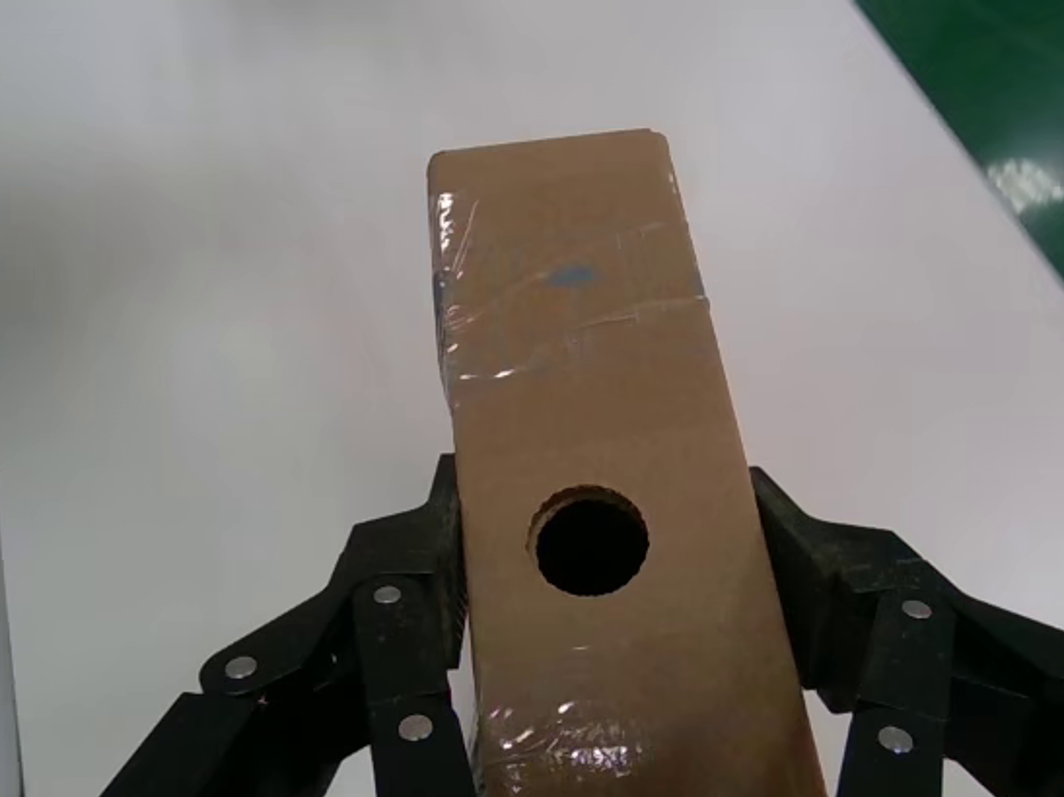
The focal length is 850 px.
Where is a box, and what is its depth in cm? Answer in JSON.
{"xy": [646, 749], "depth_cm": 12.8}
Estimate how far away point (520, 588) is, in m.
0.139
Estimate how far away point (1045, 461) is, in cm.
42.9
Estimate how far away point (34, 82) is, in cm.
52.7
